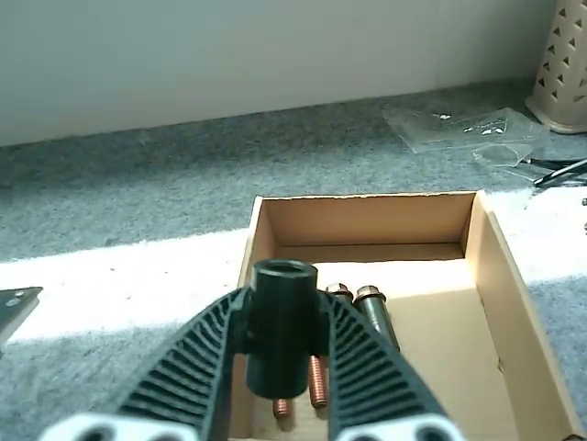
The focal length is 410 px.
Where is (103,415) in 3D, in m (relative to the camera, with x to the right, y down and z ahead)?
(-0.035, 0.034, 0.073)

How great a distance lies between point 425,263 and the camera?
0.295 metres

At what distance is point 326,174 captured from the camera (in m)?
0.379

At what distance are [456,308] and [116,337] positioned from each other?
221 mm

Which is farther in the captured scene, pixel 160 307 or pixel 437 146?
pixel 437 146

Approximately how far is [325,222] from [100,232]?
190 millimetres

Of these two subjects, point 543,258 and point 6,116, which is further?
point 6,116

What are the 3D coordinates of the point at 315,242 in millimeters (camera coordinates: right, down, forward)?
(8, 16, 310)

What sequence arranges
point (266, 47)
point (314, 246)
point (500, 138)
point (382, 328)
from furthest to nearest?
point (266, 47)
point (500, 138)
point (314, 246)
point (382, 328)

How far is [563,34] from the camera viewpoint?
37.0 centimetres

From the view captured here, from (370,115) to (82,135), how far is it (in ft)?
1.043

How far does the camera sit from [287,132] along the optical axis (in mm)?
435

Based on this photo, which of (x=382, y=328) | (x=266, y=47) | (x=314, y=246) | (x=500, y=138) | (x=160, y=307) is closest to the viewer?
(x=382, y=328)

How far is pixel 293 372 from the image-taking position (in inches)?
4.75

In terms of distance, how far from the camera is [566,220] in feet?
1.042

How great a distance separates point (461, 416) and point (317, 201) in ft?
0.497

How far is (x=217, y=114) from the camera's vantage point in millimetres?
463

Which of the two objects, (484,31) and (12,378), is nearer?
(12,378)

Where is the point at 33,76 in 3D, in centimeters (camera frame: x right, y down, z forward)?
(-26.9, -14.3, 41.1)

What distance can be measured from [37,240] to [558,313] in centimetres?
39.1

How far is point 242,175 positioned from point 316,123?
0.109 metres

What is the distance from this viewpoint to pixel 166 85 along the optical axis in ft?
1.423

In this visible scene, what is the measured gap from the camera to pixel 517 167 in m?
0.362
